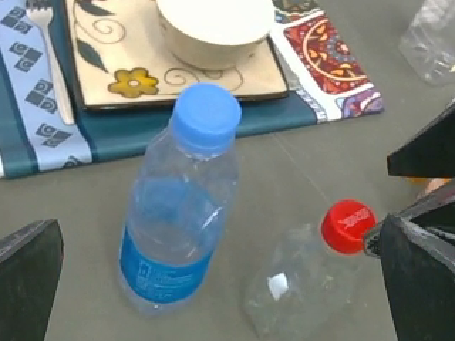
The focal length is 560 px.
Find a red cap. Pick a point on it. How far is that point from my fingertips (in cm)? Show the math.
Where the fingertips would meet: pixel (218, 231), depth ~ 14.9 cm
Red cap: pixel (347, 222), depth ~ 31.8 cm
Ahead = object depth - fingertip depth = 31.8 - 14.9 = 16.9 cm
Right of the fingertips ~ 7.5 cm
Down from the fingertips ~ 1.7 cm
Total distance = sqrt(ahead**2 + right**2 + down**2) = sqrt(16.9**2 + 7.5**2 + 1.7**2) = 18.6 cm
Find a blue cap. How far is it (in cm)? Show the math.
Location: (205, 112)
Edge pixels: (195, 152), (215, 85)
Size in pixels = sqrt((215 - 195)**2 + (152 - 85)**2) = 70 px
Actual size ~ 3.5 cm
Distance = focal length * actual size / size in pixels = 560 * 3.5 / 70 = 28.0 cm
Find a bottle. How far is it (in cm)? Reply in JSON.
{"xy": [184, 191], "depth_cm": 28.6}
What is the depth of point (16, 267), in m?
0.119
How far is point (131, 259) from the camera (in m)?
0.360
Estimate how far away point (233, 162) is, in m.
0.307
